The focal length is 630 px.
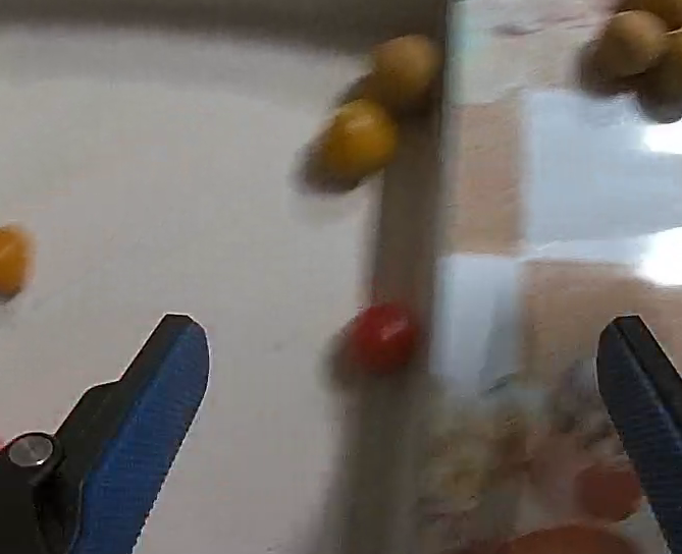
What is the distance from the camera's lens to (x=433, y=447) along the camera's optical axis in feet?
0.64

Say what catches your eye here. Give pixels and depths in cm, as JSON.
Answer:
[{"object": "tan round fruit", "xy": [403, 70], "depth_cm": 18.6}, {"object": "red cherry tomato", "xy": [382, 335], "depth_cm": 18.0}, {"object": "small orange-yellow fruit", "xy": [2, 259], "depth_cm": 18.5}, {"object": "yellow-orange round fruit", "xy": [357, 142], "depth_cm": 18.9}]

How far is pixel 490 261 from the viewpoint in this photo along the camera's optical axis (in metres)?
0.20

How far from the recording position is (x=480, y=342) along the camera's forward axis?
0.652 feet

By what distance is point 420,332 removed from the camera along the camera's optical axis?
0.18 metres

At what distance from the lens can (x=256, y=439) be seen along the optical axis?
192 millimetres

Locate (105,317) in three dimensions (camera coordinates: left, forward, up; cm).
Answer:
(7.7, 19.8, -1.5)

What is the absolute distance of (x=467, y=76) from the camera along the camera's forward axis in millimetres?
214

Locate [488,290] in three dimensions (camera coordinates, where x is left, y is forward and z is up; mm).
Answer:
(-48, 201, -5)

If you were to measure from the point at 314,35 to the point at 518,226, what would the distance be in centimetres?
9.9

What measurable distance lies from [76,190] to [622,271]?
190 mm

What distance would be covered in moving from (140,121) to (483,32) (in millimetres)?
130

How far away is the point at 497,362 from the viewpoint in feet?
0.65

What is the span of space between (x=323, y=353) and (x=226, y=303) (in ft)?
0.11

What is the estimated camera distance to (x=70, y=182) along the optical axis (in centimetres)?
20.7
